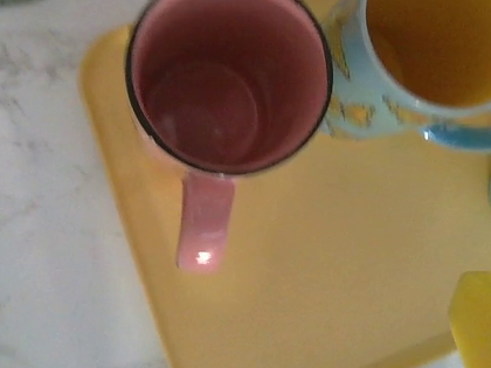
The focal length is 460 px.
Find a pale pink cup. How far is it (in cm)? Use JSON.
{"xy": [230, 69], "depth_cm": 29.7}
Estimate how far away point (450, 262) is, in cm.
31.5
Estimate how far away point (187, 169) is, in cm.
19.0
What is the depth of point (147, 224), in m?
0.289
